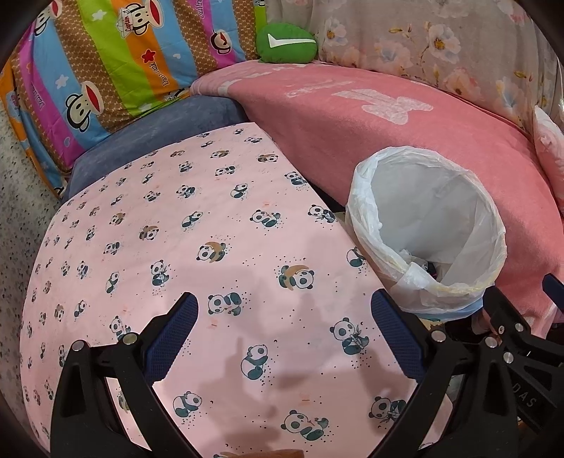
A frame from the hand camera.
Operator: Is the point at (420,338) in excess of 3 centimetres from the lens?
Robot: yes
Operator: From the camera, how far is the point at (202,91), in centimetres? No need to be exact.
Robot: approx. 83 centimetres
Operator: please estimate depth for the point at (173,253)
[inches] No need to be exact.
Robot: approx. 10 inches
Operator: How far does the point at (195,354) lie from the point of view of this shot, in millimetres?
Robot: approx. 166 millimetres
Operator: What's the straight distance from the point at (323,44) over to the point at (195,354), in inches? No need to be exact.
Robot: approx. 54 inches
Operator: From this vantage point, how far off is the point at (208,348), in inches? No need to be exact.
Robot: approx. 7 inches
